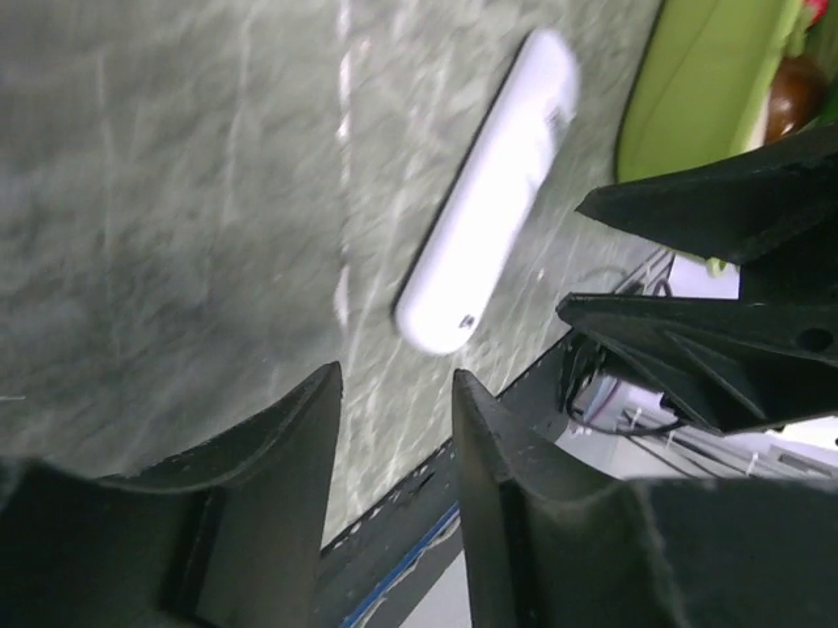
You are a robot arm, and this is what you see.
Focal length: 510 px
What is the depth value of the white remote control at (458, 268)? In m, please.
0.199 meters
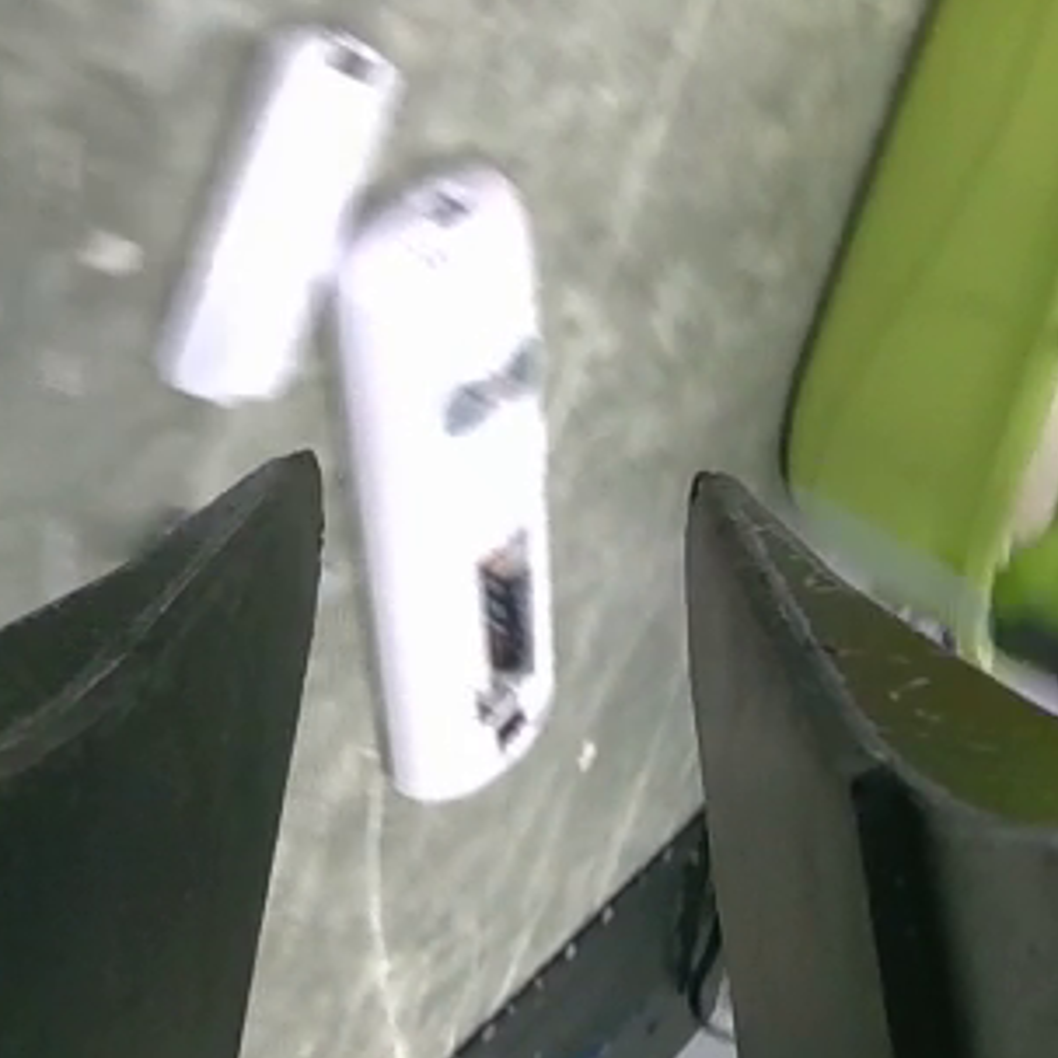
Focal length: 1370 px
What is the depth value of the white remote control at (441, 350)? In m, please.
0.250 meters
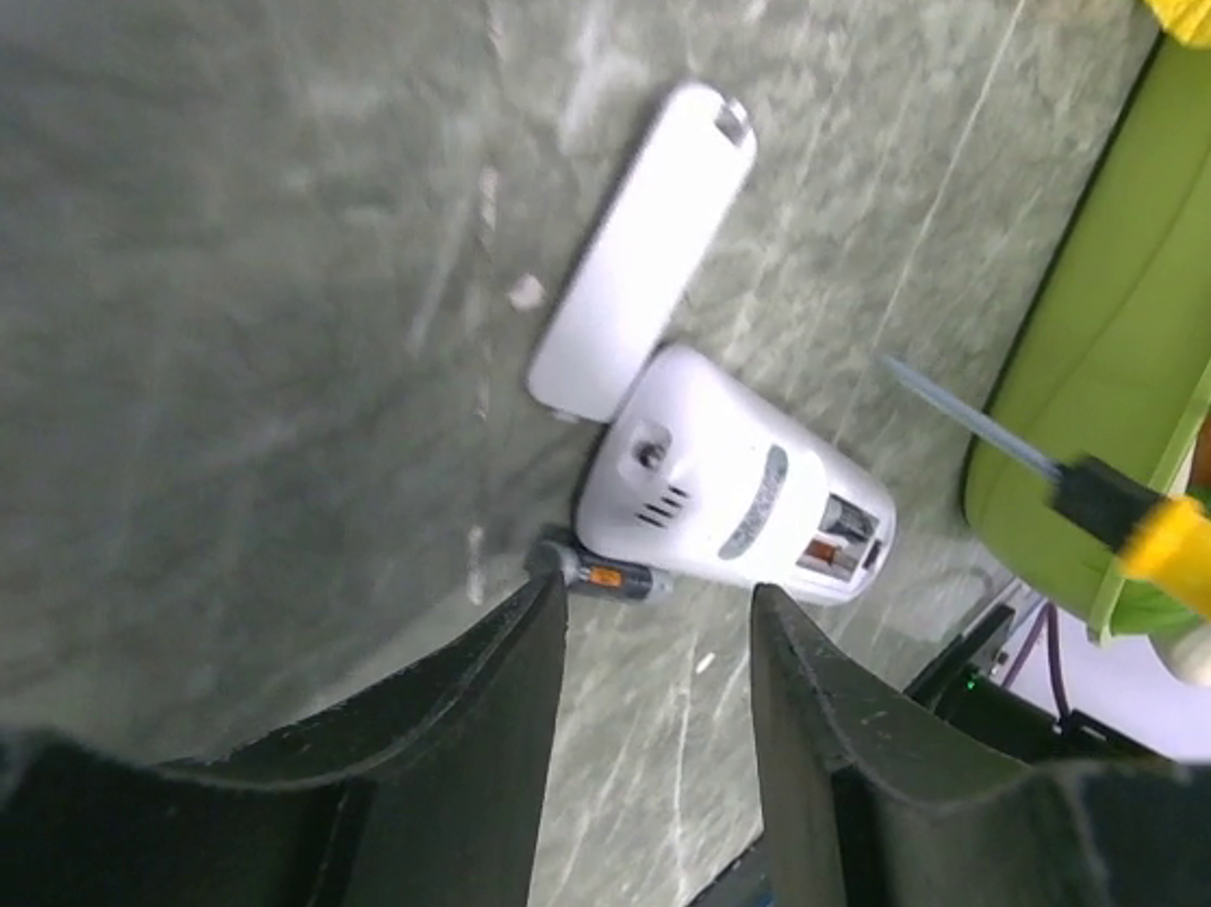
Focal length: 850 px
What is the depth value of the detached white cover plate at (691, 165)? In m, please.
0.146 meters
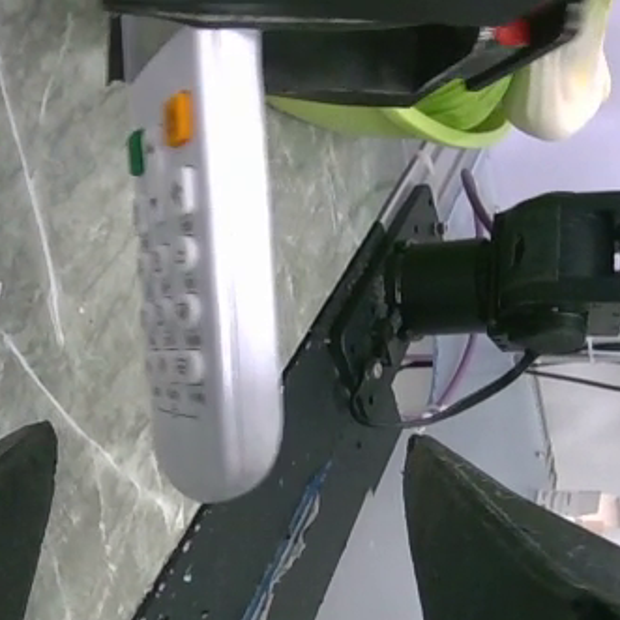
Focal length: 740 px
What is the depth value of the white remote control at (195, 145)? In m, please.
0.140 meters
